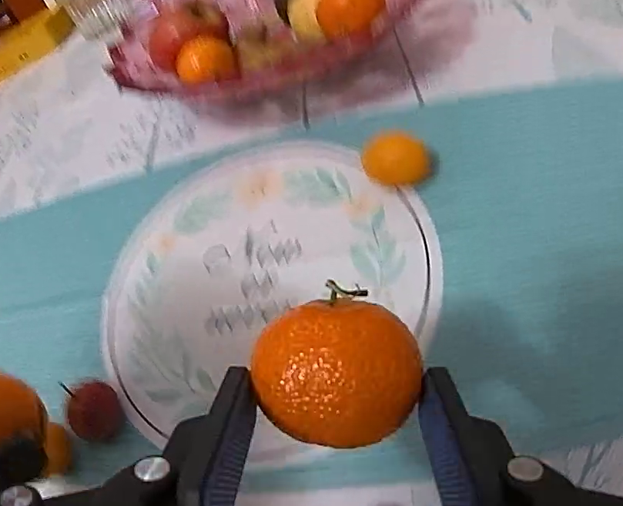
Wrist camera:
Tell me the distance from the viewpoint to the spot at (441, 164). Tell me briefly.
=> The spot at (441, 164) sits about 268 millimetres away.
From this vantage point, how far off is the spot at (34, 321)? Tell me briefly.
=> The depth is 294 millimetres.
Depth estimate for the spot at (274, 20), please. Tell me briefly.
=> It's 381 millimetres away.
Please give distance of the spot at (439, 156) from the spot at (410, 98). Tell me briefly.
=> My estimate is 60 millimetres.
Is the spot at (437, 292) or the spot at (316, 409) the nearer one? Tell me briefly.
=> The spot at (316, 409) is nearer.
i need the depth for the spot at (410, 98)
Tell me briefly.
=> The depth is 306 millimetres.
